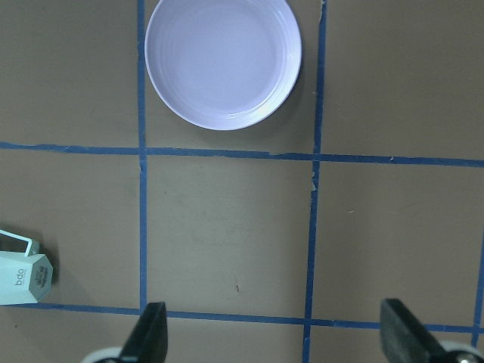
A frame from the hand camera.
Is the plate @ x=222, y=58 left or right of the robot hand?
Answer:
left
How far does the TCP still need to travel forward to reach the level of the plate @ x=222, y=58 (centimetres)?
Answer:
33.5 centimetres
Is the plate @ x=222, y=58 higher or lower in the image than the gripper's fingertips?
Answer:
higher
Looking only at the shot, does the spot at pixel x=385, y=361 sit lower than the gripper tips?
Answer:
yes
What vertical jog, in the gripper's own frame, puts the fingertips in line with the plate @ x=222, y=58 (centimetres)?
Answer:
up: 18.8 centimetres
